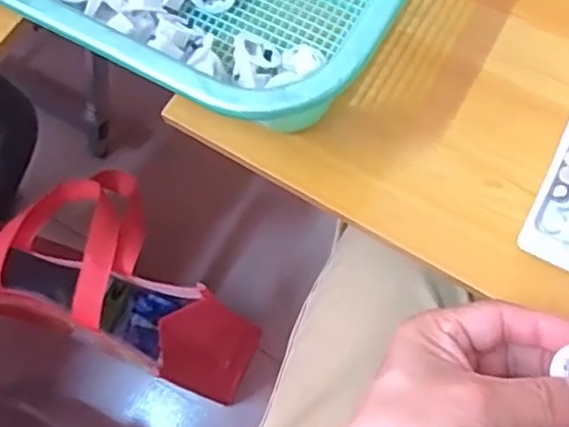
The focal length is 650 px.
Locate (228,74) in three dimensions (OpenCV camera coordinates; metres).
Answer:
(-0.036, -0.094, 0.431)

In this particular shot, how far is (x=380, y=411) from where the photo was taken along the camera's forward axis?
11.51 inches

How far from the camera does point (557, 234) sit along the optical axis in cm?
36.1

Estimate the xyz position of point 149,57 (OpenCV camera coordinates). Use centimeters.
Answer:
(-6.9, -8.1, 33.5)

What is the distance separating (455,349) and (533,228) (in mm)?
98

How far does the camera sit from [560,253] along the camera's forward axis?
36.0 cm

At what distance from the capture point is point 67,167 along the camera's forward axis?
42.87 inches

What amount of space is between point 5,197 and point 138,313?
270 mm

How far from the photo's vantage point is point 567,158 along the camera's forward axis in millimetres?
365

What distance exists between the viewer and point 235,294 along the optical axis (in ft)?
3.080

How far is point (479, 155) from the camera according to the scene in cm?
40.7

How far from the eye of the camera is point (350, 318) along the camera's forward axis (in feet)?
1.462

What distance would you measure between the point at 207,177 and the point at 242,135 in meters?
0.515

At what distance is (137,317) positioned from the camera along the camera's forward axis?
889 mm

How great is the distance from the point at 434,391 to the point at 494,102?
0.685 feet

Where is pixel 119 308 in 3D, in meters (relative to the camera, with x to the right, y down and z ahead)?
(-0.215, 0.120, 0.926)
